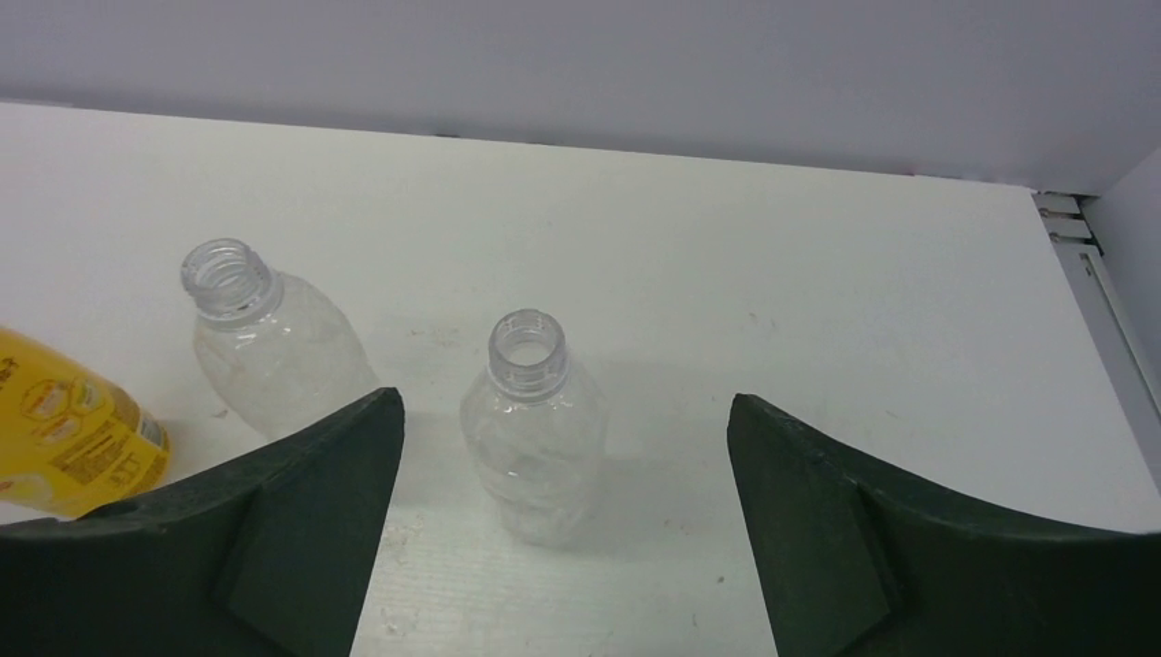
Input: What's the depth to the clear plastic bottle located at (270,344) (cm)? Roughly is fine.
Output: 24 centimeters
